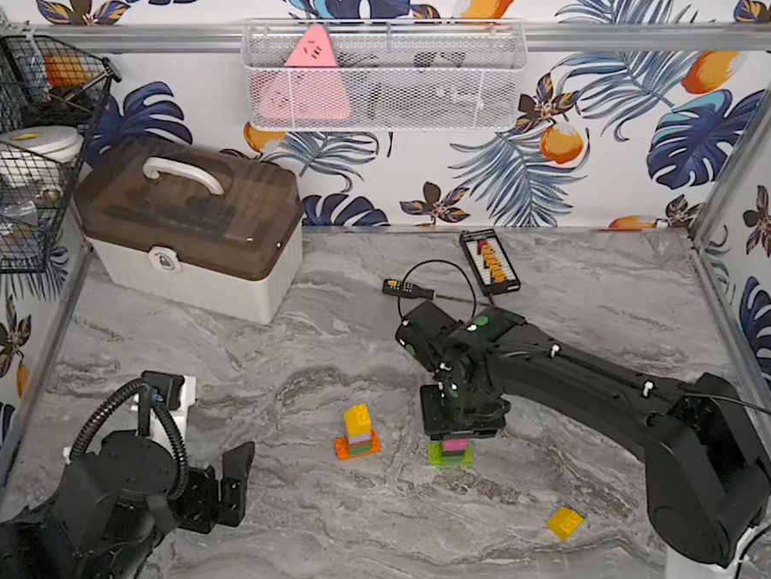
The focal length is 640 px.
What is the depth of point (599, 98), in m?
1.043
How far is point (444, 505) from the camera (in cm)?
90.0
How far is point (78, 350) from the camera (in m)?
1.069
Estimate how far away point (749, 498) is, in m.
0.514
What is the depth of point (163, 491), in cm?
45.9
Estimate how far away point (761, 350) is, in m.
1.100
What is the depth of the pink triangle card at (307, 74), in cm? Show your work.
Real span ≈ 12.6 cm
Edge pixels: (307, 28), (307, 120)
Span in pixels = 120 - 28 = 92 px
Depth = focal length × real span / span in pixels = 640 × 12.6 / 92 = 87.7 cm
